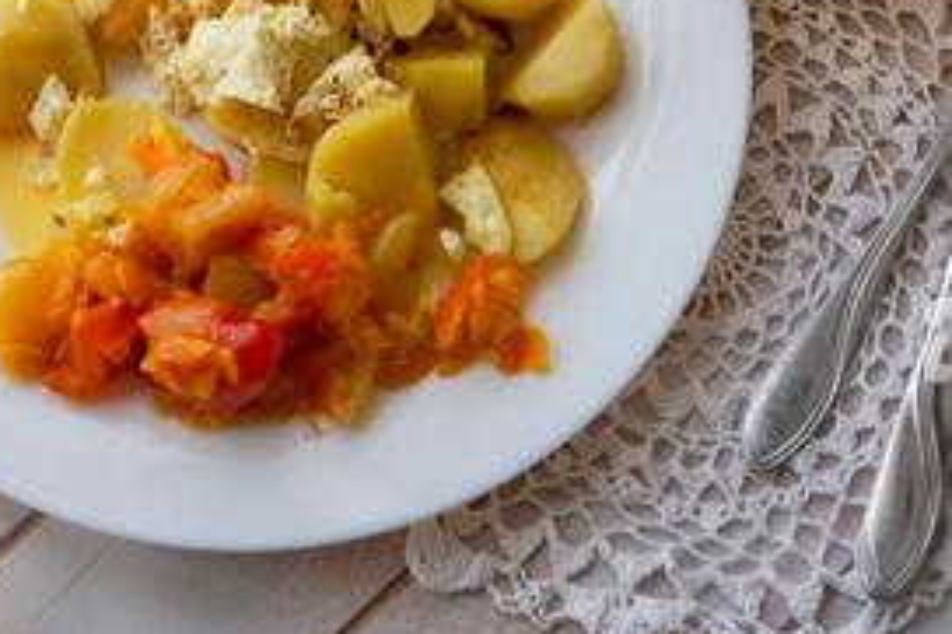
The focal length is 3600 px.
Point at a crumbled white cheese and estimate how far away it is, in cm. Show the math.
Position in the image: (257, 54)
Edge pixels: (180, 71), (334, 36)
Size in the image = √((334 − 180)² + (71 − 36)²) = 158 px
Actual size ≈ 4.5 cm
Distance = focal length × actual size / size in the image = 3600 × 4.5 / 158 = 102.5 cm
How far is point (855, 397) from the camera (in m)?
1.044
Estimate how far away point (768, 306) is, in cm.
105.2
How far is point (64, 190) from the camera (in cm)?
102.9
